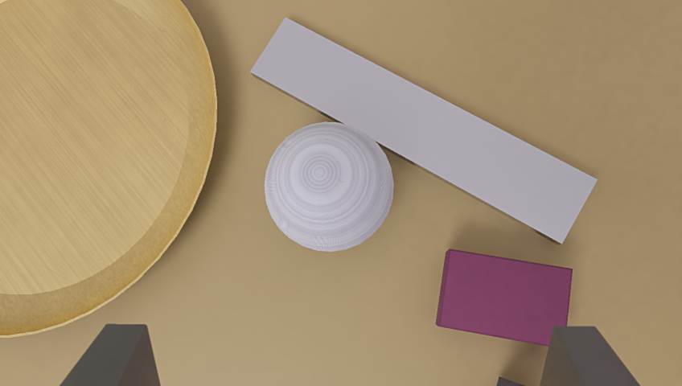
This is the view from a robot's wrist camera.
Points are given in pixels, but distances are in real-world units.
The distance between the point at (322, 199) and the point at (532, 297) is 0.098m.
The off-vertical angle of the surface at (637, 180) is 90°.
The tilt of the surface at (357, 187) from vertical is 54°.
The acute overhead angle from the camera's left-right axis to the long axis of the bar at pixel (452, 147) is 31°.
